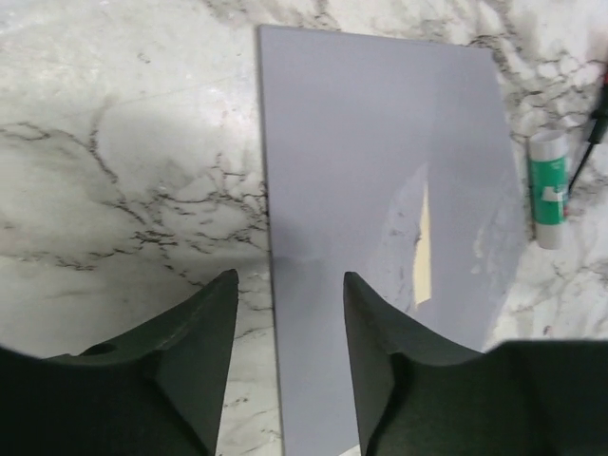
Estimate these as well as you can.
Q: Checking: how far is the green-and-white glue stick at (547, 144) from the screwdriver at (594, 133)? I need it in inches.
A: approximately 3.0 in
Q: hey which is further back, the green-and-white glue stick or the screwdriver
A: the screwdriver
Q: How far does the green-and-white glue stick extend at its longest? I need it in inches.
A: approximately 3.2 in
